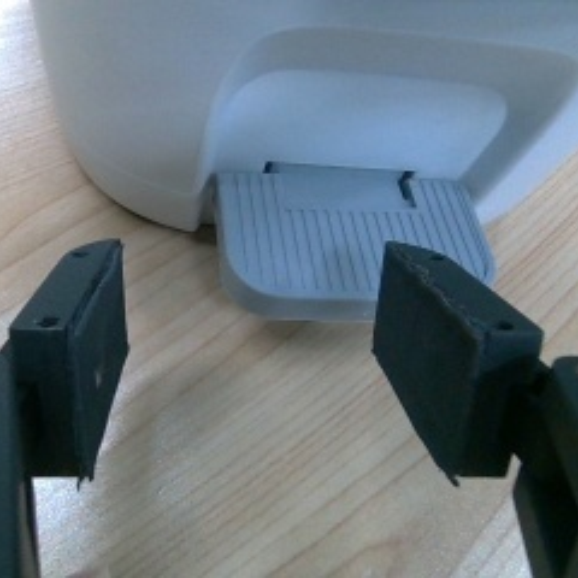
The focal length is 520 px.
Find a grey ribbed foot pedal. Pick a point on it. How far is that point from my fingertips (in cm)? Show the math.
Where the fingertips would meet: at (242, 266), depth ≈ 10.8 cm
Grey ribbed foot pedal: at (309, 220), depth ≈ 13.1 cm
Ahead = object depth − fingertip depth = 13.1 − 10.8 = 2.3 cm
Right of the fingertips ≈ 1.8 cm
Down from the fingertips ≈ -1.3 cm
Total distance = √(ahead² + right² + down²) = √(2.3² + 1.8² + (-1.3)²) = 3.2 cm
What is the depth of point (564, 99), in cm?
11.0
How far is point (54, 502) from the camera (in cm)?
11.8
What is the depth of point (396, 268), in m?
0.097
